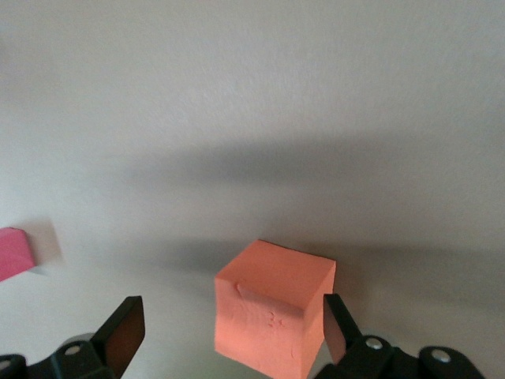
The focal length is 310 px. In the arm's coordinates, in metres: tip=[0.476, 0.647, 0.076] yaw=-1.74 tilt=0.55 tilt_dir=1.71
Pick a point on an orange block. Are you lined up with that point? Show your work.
Orange block: pixel (272, 312)
Where the gripper would land: (239, 296)
Offset right in the image ≈ 0.021 m
Offset up in the image ≈ -0.003 m
Image right, in the arm's axes = (cos(yaw), sin(yaw)) = (cos(-1.74), sin(-1.74)) = (-0.168, -0.986)
Image up, in the arm's axes = (-sin(yaw), cos(yaw)) = (0.986, -0.168)
Move = offset right · image right + offset up · image up = 0.021 · (-0.168, -0.986) + (-0.003) · (0.986, -0.168) = (-0.006, -0.020) m
New position = tip + move = (0.476, 0.647) + (-0.006, -0.020) = (0.470, 0.627) m
Length of the move = √((-0.006)² + (-0.020)²) = 0.021 m
Lined up (within 0.02 m)? 0.021 ≥ 0.02, so no
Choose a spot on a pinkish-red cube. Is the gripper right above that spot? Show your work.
Pinkish-red cube: pixel (13, 253)
Where the gripper would land: (239, 296)
Offset right in the image ≈ -0.321 m
Offset up in the image ≈ -0.060 m (measured in the arm's xy plane; from this camera angle, the point appears above the landing spot)
Image right, in the arm's axes = (cos(yaw), sin(yaw)) = (cos(-1.74), sin(-1.74)) = (-0.168, -0.986)
Image up, in the arm's axes = (-sin(yaw), cos(yaw)) = (0.986, -0.168)
Move = offset right · image right + offset up · image up = -0.321 · (-0.168, -0.986) + (-0.060) · (0.986, -0.168) = (-0.005, 0.327) m
New position = tip + move = (0.476, 0.647) + (-0.005, 0.327) = (0.471, 0.974) m
Length of the move = √((-0.005)² + 0.327²) = 0.327 m
Lined up (within 0.02 m)? 0.327 ≥ 0.02, so no
